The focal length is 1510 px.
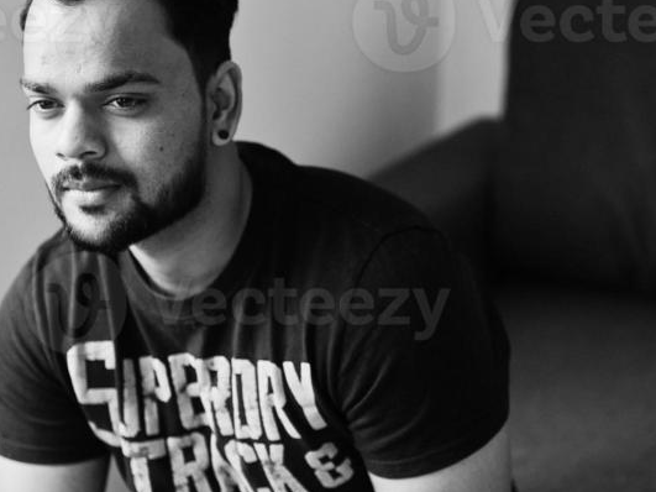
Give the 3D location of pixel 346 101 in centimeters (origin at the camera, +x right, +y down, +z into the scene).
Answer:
(3, -23, 249)

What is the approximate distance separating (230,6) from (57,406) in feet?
1.34

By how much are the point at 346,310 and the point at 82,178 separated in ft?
0.81

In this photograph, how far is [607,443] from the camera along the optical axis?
192 centimetres

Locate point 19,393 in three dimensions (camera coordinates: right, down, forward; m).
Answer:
(-0.29, 0.14, 1.45)

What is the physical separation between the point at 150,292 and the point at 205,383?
0.32 ft

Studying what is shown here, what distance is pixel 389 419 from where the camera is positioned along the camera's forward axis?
4.26 feet

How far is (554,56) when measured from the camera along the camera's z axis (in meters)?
2.30

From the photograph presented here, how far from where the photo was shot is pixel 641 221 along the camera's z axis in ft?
7.34

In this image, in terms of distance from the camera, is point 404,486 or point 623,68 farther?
point 623,68

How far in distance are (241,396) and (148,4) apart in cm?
35

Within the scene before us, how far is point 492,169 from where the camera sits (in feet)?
7.79

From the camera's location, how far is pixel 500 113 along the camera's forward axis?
8.40 feet

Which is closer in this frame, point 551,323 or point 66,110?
point 66,110

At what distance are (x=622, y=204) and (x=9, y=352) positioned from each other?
110 centimetres

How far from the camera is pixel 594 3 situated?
7.54 ft

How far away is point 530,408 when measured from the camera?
6.60 ft

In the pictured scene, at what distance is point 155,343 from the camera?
4.61 ft

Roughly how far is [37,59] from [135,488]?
44cm

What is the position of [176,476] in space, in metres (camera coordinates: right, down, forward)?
(-0.14, 0.22, 1.44)

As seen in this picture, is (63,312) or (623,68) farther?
(623,68)
